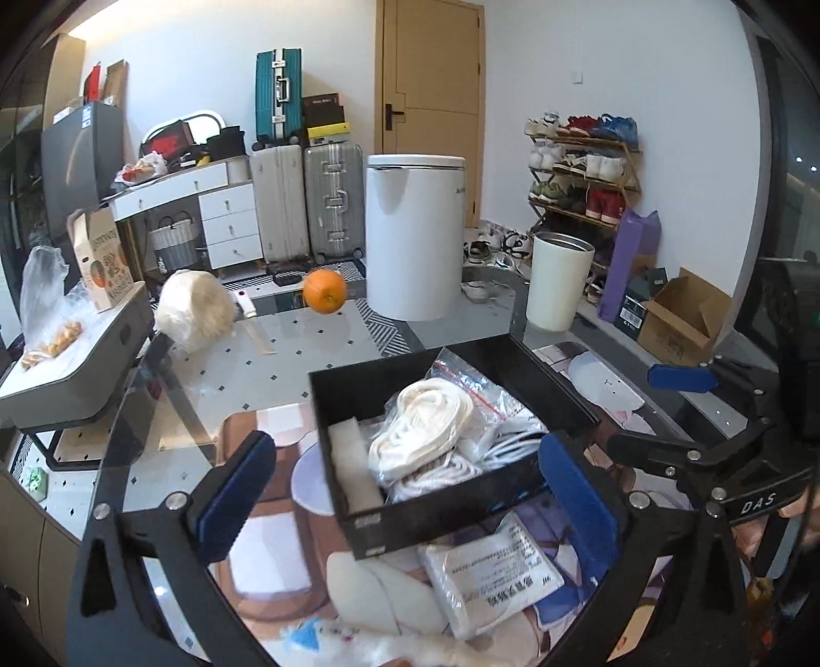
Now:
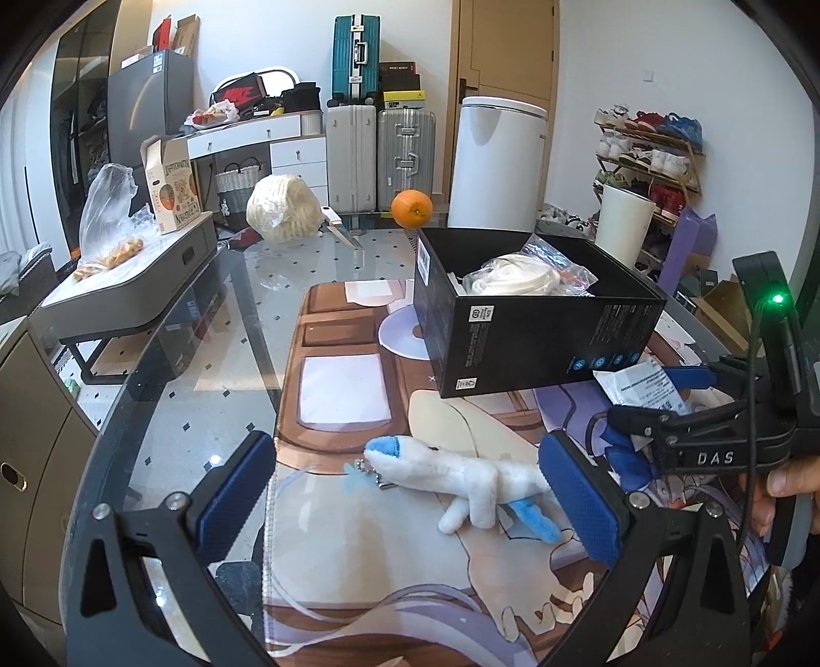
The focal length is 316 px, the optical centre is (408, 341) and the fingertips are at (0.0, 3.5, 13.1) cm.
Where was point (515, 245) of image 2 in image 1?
[421, 369]
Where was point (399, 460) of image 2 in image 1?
[319, 653]
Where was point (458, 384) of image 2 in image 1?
[368, 552]
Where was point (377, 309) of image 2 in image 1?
[289, 449]
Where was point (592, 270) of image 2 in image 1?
[510, 390]
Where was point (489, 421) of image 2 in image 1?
[405, 580]
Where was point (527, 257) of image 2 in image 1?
[435, 384]
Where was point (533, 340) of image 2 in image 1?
[434, 516]
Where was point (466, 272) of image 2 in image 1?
[369, 416]
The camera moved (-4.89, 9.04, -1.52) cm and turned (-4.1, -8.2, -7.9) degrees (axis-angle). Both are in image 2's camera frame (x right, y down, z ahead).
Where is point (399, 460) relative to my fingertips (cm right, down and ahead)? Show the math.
Same point in image 1: (319, 653)
Lens distortion: too large to triangulate
Depth ≈ 12.3 cm
Right of the camera ≈ -0.4 cm
Down from the camera ≈ 4.9 cm
Offset = (right, down, depth) - fingertips = (-0.4, 4.9, 12.3) - (0.0, 3.5, 13.1) = (-0.4, 1.4, -0.8) cm
Would closing now pinch that exact spot? maybe
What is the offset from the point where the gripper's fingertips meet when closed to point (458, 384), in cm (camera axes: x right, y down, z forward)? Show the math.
Same point in image 1: (368, 552)
Lens distortion: too large to triangulate
Depth ≈ 19.0 cm
Right of the camera = (x - centre x) · depth / focal length = (458 - 408) · 19.0 / 316 = 3.0 cm
Down from the camera = (y - centre y) · depth / focal length = (384 - 341) · 19.0 / 316 = 2.6 cm
Offset = (right, down, depth) - fingertips = (3.0, 2.6, 19.0) - (0.0, 3.5, 13.1) = (3.0, -0.9, 5.9) cm
Would closing now pinch that exact spot? no
